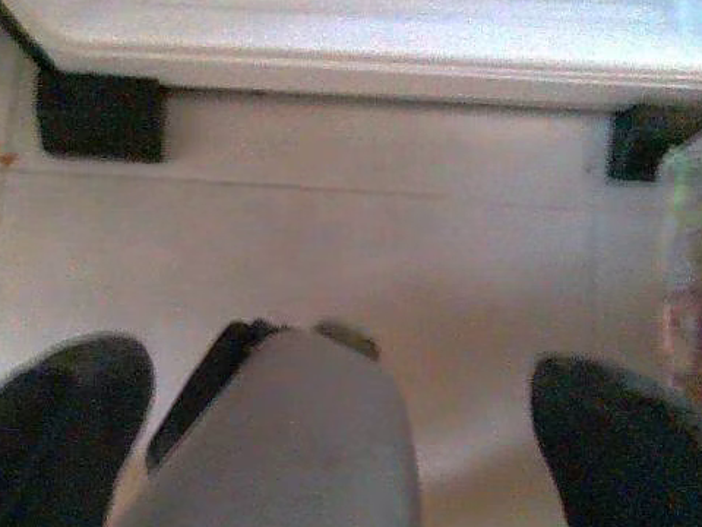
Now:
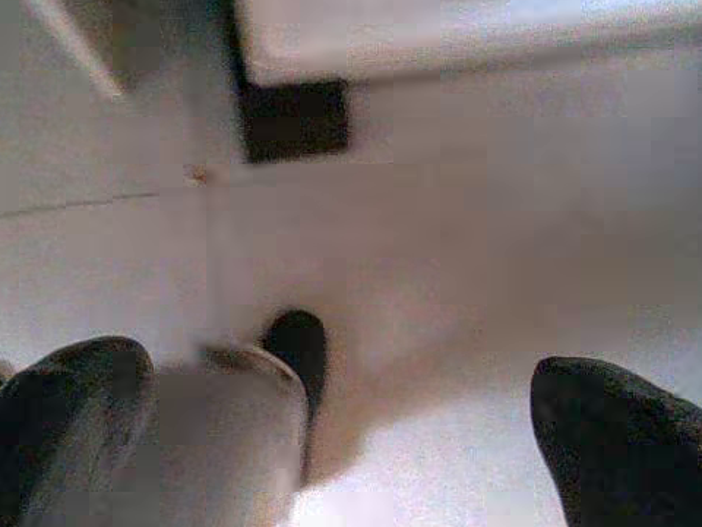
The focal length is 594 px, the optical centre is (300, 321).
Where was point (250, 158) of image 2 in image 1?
[50, 147]
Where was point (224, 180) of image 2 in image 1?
[22, 166]
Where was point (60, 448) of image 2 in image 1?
on the gripper
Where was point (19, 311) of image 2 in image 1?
out of view
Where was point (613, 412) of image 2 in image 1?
on the gripper
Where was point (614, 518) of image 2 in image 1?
on the gripper
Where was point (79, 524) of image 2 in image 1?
on the gripper
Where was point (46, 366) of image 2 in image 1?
on the gripper
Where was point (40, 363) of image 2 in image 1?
on the gripper
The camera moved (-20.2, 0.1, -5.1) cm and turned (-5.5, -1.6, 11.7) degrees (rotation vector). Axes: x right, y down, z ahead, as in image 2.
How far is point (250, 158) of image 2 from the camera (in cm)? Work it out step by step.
In image 1: (50, 147)
Lens distortion: small
Corrected for the turn = (50, 147) rotated by (5.5, 1.6, -11.7) degrees = (26, 141)
Disparity in x = 26 − 250 = -224 px
Pixels from centre = 26 − 300 = -274 px
Depth = (focal length × move right − pixels from centre × move ahead) / disparity = (594 × (-20.2) − (-274) × (-5.1)) / (-224) = (-11998.8 − 1397.4) / (-224) = -13396.2 / (-224) = 59.8 cm
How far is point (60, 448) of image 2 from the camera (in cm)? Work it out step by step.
In image 1: it moves with the camera, so can't triangulate
Depth by eye ≈ 6.9 cm
